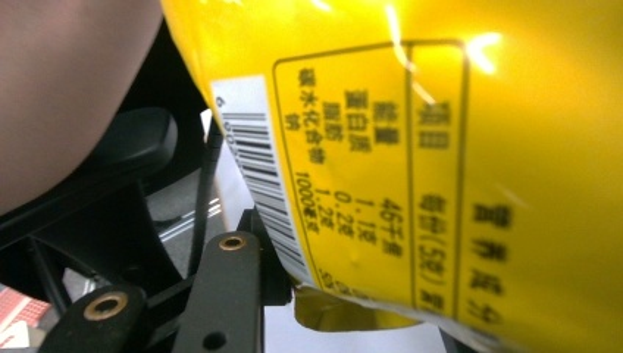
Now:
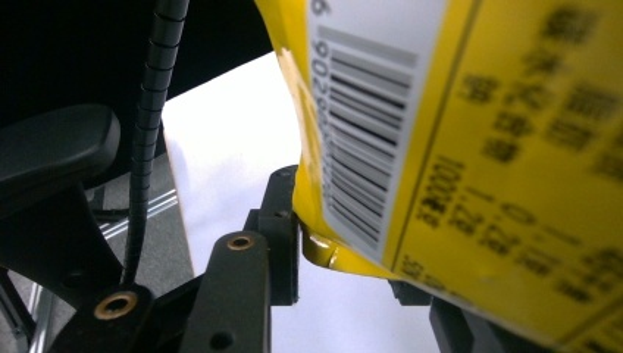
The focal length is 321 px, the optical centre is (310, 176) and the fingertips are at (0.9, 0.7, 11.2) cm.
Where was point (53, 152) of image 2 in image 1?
[122, 148]
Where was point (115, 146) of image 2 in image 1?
[172, 146]
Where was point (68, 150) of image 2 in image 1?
[133, 147]
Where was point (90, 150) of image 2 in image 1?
[151, 148]
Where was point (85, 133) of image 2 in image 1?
[148, 132]
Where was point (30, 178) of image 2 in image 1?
[100, 173]
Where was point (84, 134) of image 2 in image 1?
[147, 133]
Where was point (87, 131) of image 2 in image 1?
[149, 130]
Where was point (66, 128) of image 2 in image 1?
[131, 129]
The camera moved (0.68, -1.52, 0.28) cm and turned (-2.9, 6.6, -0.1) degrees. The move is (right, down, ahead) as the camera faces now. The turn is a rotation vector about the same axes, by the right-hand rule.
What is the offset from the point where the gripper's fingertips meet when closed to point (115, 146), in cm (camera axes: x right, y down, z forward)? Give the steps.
Same point in image 1: (172, 146)
Lens distortion: small
Corrected for the turn = (172, 146) rotated by (2.9, -6.6, 0.1) degrees = (125, 127)
Parallax in y = 127 − 146 = -19 px
Pixels from centre = 127 − 176 = -49 px
Depth = (focal length × move down − pixels from centre × move ahead) / parallax = (321 × (-1.52) − (-49) × 0.28) / (-19) = (-487.92 − (-13.72)) / (-19) = -474.2 / (-19) = 25.0 cm
Right of the camera ≈ -15.4 cm
Down from the camera ≈ -2.3 cm
Offset = (right, down, depth) − fingertips = (-15.4, -2.3, 25.0) − (0.9, 0.7, 11.2) = (-16.3, -3.0, 13.8) cm
If I closed now, would that point be between the fingertips? no
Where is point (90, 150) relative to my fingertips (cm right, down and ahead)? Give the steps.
Same point in image 1: (151, 148)
Lens distortion: small
Corrected for the turn = (151, 148) rotated by (2.9, -6.6, 0.1) degrees = (101, 129)
Parallax in y = 129 − 150 = -21 px
Pixels from centre = 129 − 176 = -47 px
Depth = (focal length × move down − pixels from centre × move ahead) / parallax = (321 × (-1.52) − (-47) × 0.28) / (-21) = (-487.92 − (-13.16)) / (-21) = -474.76 / (-21) = 22.6 cm
Right of the camera ≈ -15.7 cm
Down from the camera ≈ -1.8 cm
Offset = (right, down, depth) − fingertips = (-15.7, -1.8, 22.6) − (0.9, 0.7, 11.2) = (-16.6, -2.5, 11.4) cm
If I closed now, would that point be between the fingertips? no
